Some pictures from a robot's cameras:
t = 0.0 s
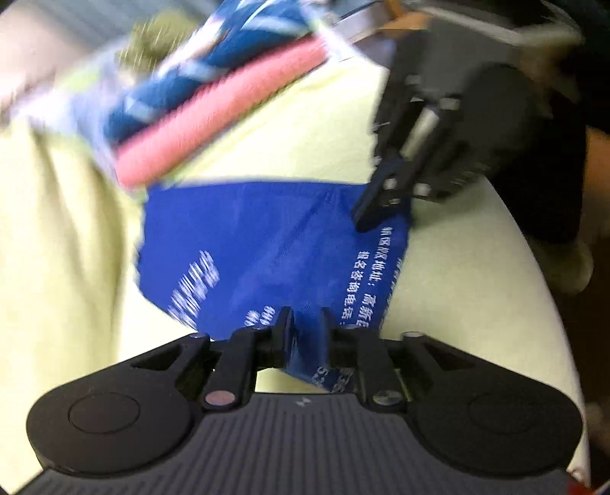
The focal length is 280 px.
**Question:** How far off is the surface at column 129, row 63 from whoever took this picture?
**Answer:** The scene depth at the surface at column 129, row 63 is 0.62 m.

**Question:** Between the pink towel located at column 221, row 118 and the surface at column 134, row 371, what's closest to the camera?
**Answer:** When the pink towel located at column 221, row 118 and the surface at column 134, row 371 are compared by distance to the camera, the closer is the surface at column 134, row 371.

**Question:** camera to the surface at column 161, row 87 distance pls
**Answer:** The camera is separated from the surface at column 161, row 87 by 0.44 m.

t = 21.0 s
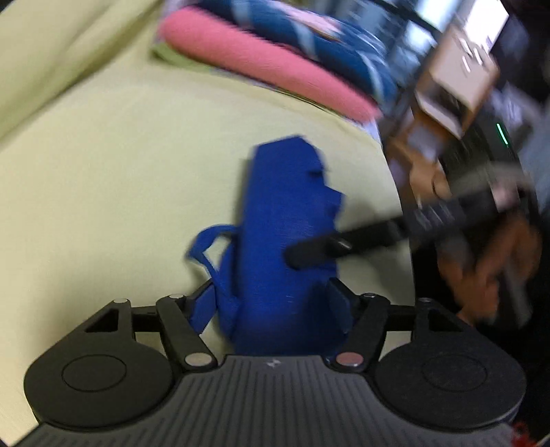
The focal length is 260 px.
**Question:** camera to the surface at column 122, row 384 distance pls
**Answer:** The z-distance from the camera to the surface at column 122, row 384 is 0.05 m.

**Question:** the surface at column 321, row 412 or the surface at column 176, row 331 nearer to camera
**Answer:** When the surface at column 321, row 412 and the surface at column 176, row 331 are compared by distance to the camera, the closer is the surface at column 321, row 412.

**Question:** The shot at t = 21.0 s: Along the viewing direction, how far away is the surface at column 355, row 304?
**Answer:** The photo places the surface at column 355, row 304 at a depth of 0.10 m.

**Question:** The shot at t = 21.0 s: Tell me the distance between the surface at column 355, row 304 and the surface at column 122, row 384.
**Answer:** Taking depth into account, the surface at column 355, row 304 and the surface at column 122, row 384 are 0.09 m apart.

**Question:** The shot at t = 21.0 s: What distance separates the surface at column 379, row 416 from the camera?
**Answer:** The surface at column 379, row 416 is at a depth of 0.04 m.

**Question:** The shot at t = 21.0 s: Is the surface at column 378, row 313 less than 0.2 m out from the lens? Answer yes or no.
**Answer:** yes

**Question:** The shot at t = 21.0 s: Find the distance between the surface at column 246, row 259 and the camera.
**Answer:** The surface at column 246, row 259 has a depth from the camera of 0.17 m.

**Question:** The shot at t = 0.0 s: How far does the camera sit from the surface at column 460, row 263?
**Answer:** The range from the camera to the surface at column 460, row 263 is 0.19 m.

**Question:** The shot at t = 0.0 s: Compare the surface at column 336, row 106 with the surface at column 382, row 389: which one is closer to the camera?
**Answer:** Of the surface at column 336, row 106 and the surface at column 382, row 389, the camera is closer to the surface at column 382, row 389.

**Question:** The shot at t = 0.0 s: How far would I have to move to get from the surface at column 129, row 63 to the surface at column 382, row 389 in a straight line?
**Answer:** The estimated distance from the surface at column 382, row 389 to the surface at column 129, row 63 is 1.03 m.

